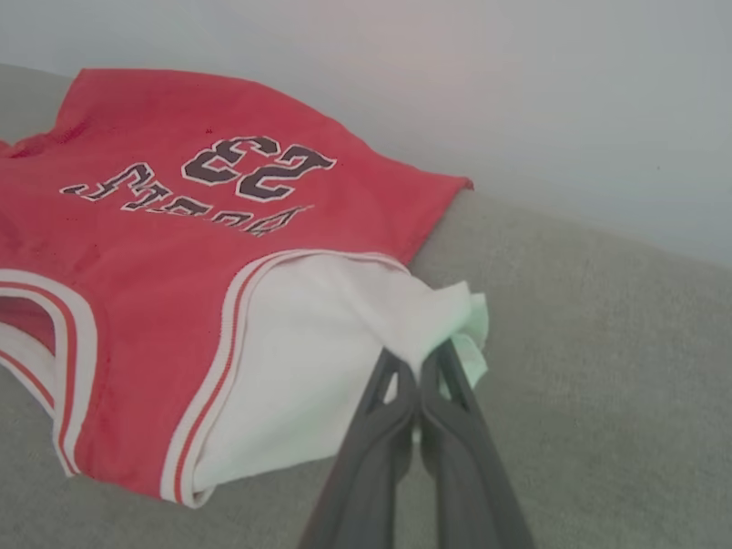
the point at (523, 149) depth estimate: 44.3cm
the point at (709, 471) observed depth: 21.8cm
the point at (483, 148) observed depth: 46.0cm
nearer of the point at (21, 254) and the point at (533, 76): The point at (21, 254)
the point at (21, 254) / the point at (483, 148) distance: 39.1cm
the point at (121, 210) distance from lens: 30.4cm
